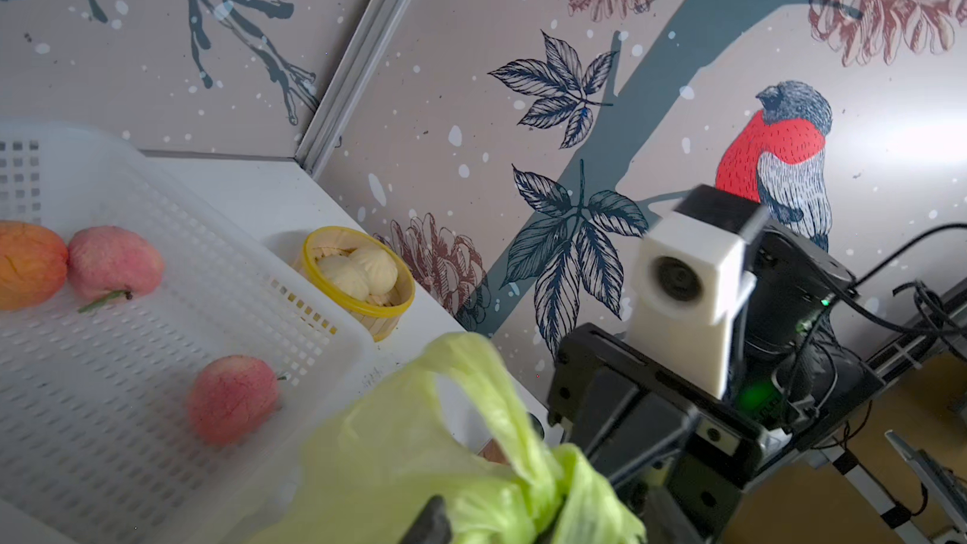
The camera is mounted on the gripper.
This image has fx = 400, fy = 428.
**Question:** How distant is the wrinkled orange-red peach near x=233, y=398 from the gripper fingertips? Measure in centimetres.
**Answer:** roughly 35.9cm

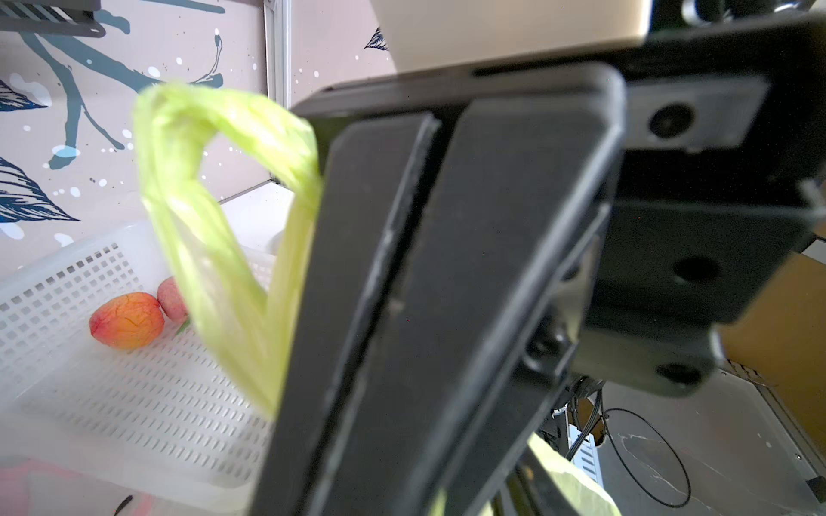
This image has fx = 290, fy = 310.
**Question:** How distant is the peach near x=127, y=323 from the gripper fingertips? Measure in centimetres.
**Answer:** roughly 42.8cm

